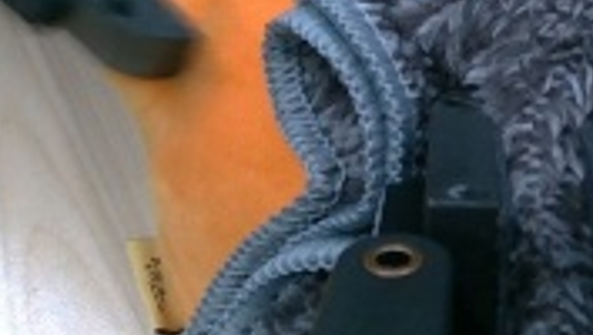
For this image, is the surface at 95,229 less than 0.36 m away from the camera?
Yep

How much deeper does the surface at 68,316 sit in the image than the surface at 293,61?
Approximately 0.097 m

Depth ordering question: the surface at 313,65 in front of the surface at 28,309 relative to the camera?
Yep

Which one is deeper in the image, the surface at 68,289 or the surface at 443,38?
The surface at 68,289

